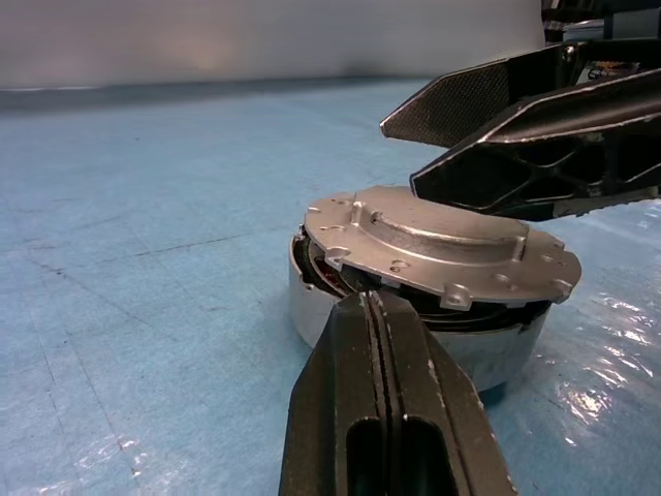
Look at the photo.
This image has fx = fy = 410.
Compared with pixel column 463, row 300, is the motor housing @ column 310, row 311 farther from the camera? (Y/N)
Y.
